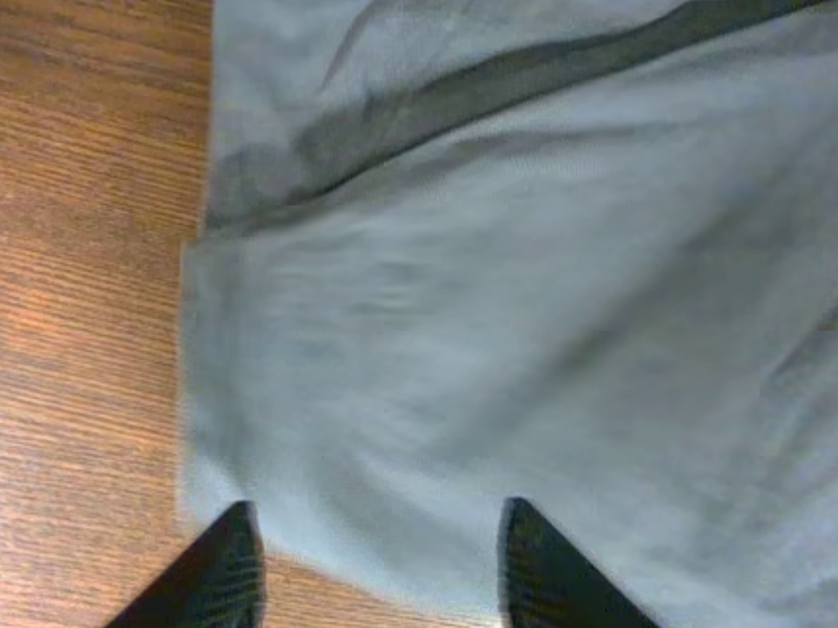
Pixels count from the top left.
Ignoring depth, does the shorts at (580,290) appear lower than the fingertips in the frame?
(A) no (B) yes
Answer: A
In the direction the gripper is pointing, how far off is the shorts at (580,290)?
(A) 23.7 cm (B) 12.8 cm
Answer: B
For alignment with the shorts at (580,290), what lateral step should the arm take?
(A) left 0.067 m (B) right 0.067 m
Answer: B
